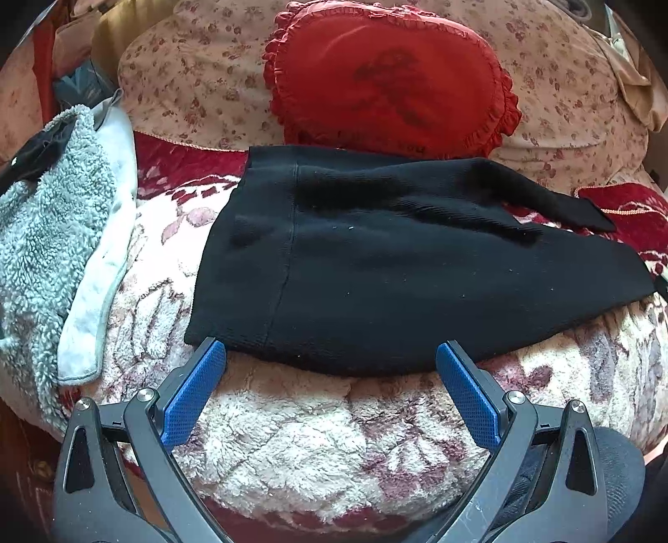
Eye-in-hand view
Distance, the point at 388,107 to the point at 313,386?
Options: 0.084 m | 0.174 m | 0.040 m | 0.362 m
0.362 m
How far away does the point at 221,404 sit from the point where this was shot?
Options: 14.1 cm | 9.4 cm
14.1 cm
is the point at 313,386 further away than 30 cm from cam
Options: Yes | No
No
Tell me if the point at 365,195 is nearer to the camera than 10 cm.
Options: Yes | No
No
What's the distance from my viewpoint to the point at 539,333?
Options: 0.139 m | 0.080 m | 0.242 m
0.139 m
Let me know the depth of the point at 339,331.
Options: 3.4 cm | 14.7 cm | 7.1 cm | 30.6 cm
14.7 cm
